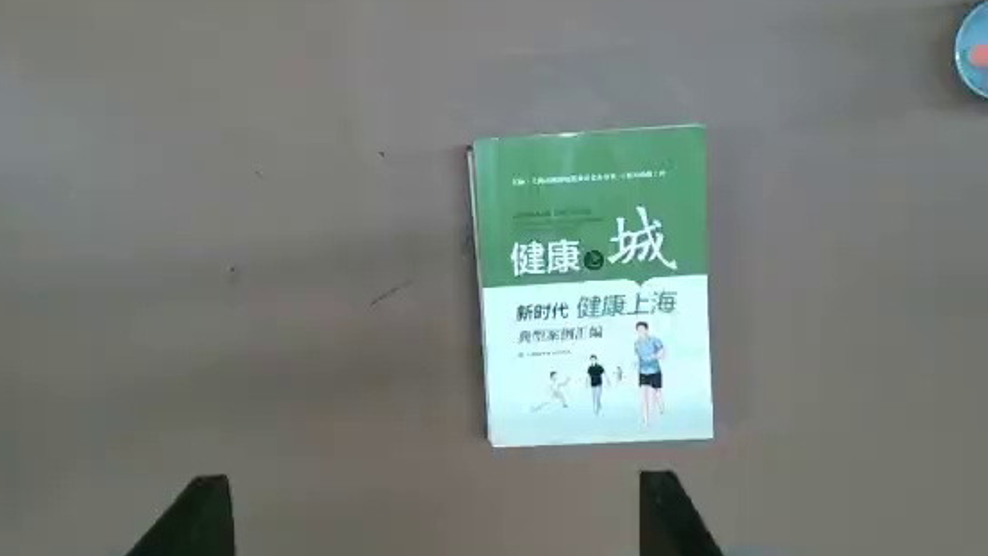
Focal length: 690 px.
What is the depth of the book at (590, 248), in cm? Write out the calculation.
Actual size ≈ 23.8 cm
Opposite edges: (586, 133), (598, 442)
Size in the image = √((598 − 586)² + (442 − 133)²) = 309 px
Distance = focal length × actual size / size in the image = 690 × 23.8 / 309 = 53.1 cm
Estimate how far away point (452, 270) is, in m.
0.57
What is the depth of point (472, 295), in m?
0.57
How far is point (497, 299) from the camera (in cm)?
52.9
